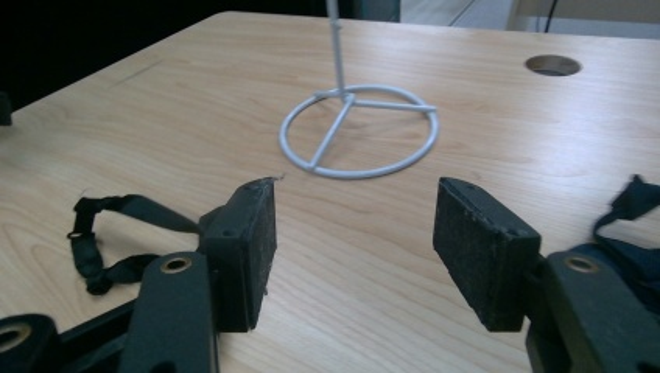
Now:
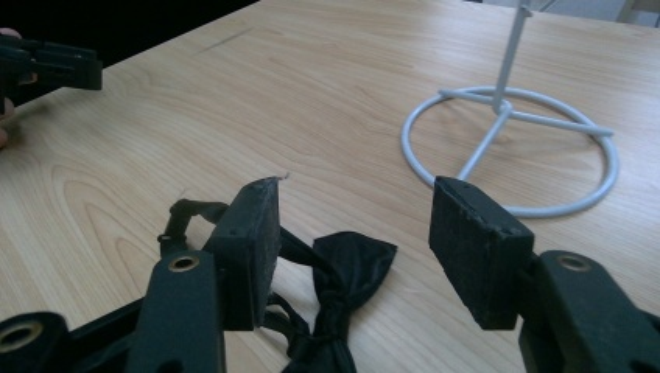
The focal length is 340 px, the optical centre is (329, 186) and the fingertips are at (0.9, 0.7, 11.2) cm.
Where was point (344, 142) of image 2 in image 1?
[234, 143]
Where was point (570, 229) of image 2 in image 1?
[398, 181]
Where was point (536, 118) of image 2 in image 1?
[383, 105]
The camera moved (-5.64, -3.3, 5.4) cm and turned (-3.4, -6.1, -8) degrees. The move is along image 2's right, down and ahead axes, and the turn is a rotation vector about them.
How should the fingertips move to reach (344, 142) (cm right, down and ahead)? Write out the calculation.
Same point in image 1: (234, 143)
Lens distortion: small
Without the rotation = (234, 143) rotated by (3.4, 6.1, 8) degrees = (279, 113)
Parallax in x = 279 - 344 = -65 px
Pixels from centre = 279 - 329 = -50 px
Depth = (focal length * move right - pixels from centre * move ahead) / parallax = (340 * (-5.64) - (-50) * 5.4) / (-65) = (-1917.6 - (-270)) / (-65) = -1647.6 / (-65) = 25.3 cm
Right of the camera = (x - centre x) * depth / focal length = (344 - 329) * 25.3 / 340 = 1.1 cm
Down from the camera = (y - centre y) * depth / focal length = (142 - 186) * 25.3 / 340 = -3.3 cm
From the fingertips = (right, down, depth) - fingertips = (1.1, -3.3, 25.3) - (0.9, 0.7, 11.2) = (0.2, -4.0, 14.1) cm
Between the fingers? no
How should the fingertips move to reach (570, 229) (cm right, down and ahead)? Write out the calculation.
Same point in image 1: (398, 181)
Lens distortion: small
Without the rotation = (398, 181) rotated by (3.4, 6.1, 8) degrees = (438, 173)
Parallax in x = 438 - 570 = -132 px
Pixels from centre = 438 - 329 = 109 px
Depth = (focal length * move right - pixels from centre * move ahead) / parallax = (340 * (-5.64) - 109 * 5.4) / (-132) = (-1917.6 - 588.6) / (-132) = -2506.2 / (-132) = 19.0 cm
Right of the camera ≈ 13.7 cm
Down from the camera ≈ 2.4 cm
From the fingertips = (right, down, depth) - fingertips = (13.7, 2.4, 19.0) - (0.9, 0.7, 11.2) = (12.8, 1.7, 7.8) cm
Between the fingers? no
